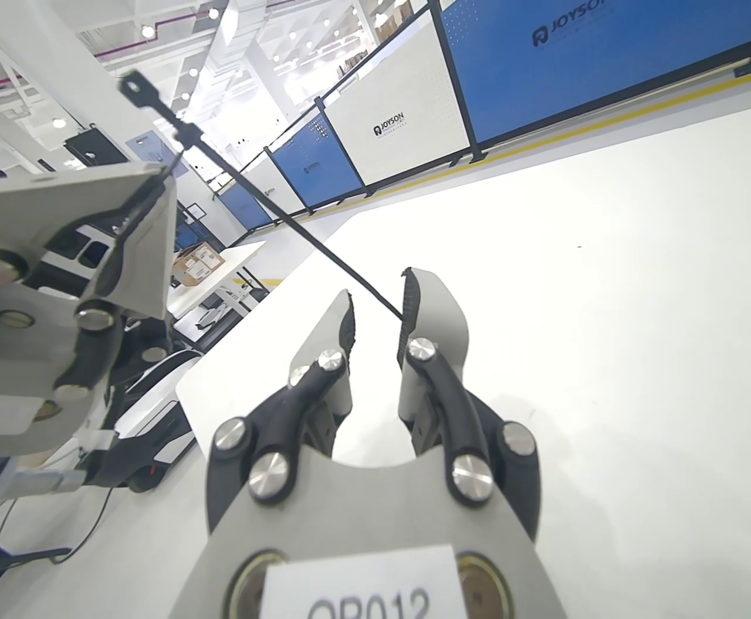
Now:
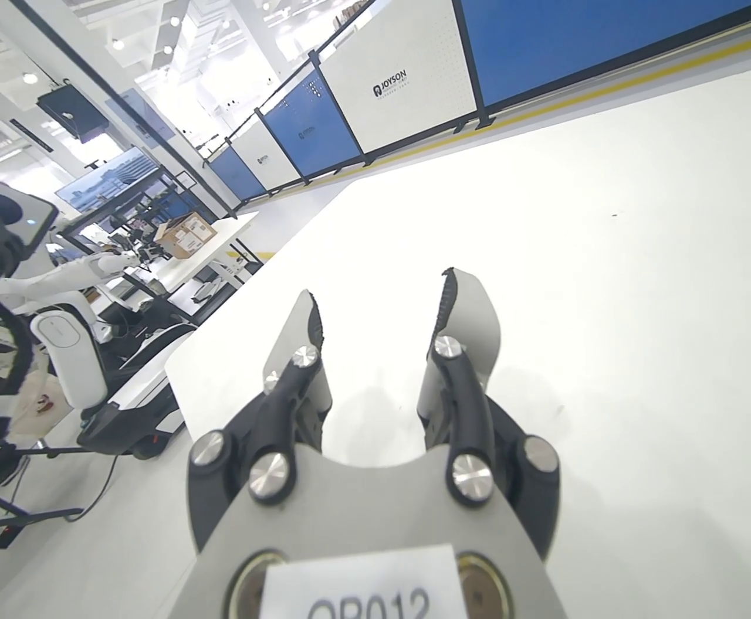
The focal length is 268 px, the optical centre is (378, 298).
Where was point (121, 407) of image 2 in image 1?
[121, 435]
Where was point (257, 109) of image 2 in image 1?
[266, 147]
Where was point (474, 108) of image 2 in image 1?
[467, 144]
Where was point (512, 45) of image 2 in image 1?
[500, 90]
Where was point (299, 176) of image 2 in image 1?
[304, 206]
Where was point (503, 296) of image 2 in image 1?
[492, 317]
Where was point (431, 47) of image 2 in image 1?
[426, 93]
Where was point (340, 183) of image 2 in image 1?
[342, 213]
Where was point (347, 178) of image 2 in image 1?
[349, 208]
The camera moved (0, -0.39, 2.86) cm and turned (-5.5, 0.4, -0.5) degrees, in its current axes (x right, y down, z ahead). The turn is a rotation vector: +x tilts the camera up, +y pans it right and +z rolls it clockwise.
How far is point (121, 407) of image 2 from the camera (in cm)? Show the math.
Same point in image 1: (121, 435)
Lens distortion: too large to triangulate
Depth by eye ≈ 133.6 cm
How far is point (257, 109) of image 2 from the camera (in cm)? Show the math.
Same point in image 1: (266, 147)
Lens distortion: small
Corrected for the turn = (266, 147) rotated by (5.5, -0.4, 0.5) degrees = (258, 109)
Parallax in x = 258 − 257 = 1 px, too small to triangulate
Depth by eye ≈ 296.0 cm
